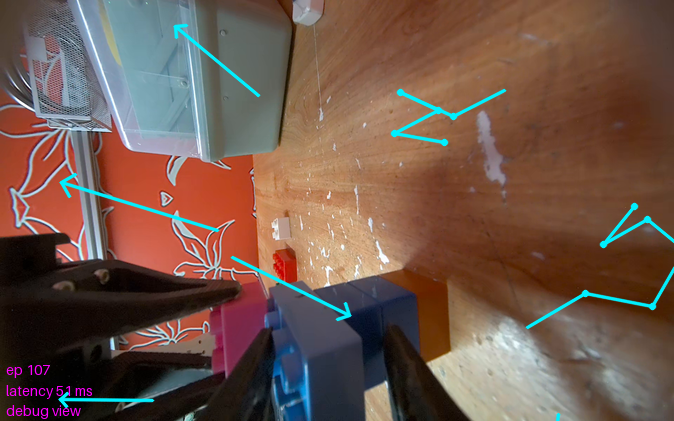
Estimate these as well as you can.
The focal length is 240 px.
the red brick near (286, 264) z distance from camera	36 cm
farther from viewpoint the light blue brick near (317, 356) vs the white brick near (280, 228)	the white brick
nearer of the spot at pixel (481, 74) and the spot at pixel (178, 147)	the spot at pixel (481, 74)
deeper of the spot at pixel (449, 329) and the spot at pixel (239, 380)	the spot at pixel (449, 329)
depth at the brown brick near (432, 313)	11 cm
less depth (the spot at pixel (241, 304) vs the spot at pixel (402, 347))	the spot at pixel (402, 347)
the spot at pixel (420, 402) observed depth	6 cm
